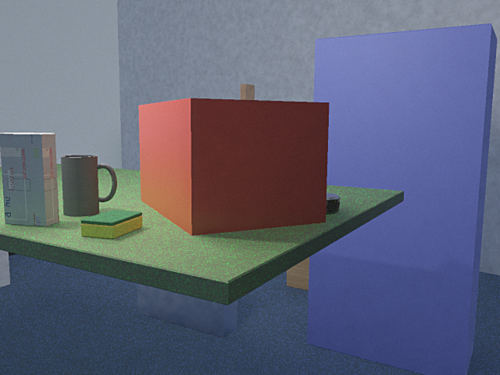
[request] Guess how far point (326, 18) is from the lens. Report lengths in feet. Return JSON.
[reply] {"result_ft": 12.8}
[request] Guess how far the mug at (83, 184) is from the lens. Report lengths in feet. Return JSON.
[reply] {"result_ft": 2.9}
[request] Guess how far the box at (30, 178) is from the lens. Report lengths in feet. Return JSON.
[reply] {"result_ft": 2.7}
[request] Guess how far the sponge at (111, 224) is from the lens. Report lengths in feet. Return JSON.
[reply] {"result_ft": 2.4}
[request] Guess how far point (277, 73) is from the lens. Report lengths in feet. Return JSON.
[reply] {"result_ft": 14.0}
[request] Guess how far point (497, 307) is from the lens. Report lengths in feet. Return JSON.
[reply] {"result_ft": 8.7}
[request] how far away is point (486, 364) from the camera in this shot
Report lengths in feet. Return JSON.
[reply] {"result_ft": 6.6}
